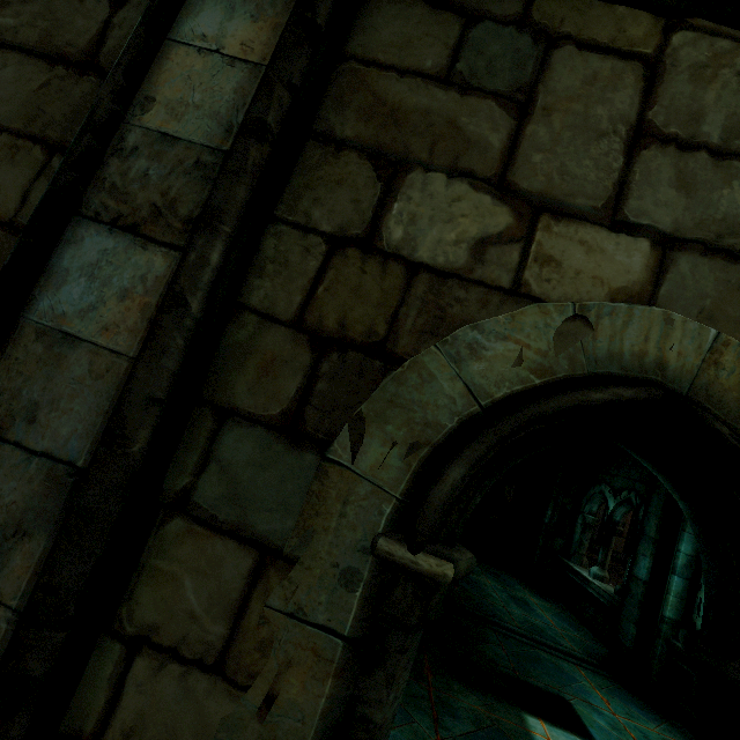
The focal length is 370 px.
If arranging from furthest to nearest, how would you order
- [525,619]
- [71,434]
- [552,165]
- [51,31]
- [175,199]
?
[525,619] > [51,31] > [552,165] > [175,199] > [71,434]

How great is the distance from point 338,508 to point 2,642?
79cm

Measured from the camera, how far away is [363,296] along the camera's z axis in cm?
106

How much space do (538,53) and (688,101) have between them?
0.47 meters

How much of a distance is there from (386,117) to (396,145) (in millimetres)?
102

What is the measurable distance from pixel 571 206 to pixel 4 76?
6.27ft

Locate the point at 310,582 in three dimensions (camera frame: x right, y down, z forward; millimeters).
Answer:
(-153, 544, 949)

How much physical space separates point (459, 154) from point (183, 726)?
172cm

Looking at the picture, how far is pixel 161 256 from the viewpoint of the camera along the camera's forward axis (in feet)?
3.15

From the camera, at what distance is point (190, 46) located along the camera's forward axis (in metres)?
1.06

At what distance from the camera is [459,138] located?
44.5 inches

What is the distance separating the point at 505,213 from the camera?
1.08 m

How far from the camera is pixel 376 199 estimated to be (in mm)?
1116

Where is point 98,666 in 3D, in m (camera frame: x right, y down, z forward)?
(-0.69, 0.76, 0.94)

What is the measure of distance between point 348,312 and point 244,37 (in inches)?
33.1

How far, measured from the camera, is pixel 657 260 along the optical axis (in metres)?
1.05

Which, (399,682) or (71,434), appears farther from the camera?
(399,682)

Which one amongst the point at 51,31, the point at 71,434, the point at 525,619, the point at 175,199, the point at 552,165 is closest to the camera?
the point at 71,434

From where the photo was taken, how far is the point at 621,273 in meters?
1.04

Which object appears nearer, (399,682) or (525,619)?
(399,682)

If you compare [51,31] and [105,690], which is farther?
[51,31]

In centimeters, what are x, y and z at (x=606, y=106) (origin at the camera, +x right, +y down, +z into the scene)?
(72, -80, 112)

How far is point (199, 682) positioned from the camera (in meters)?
0.93
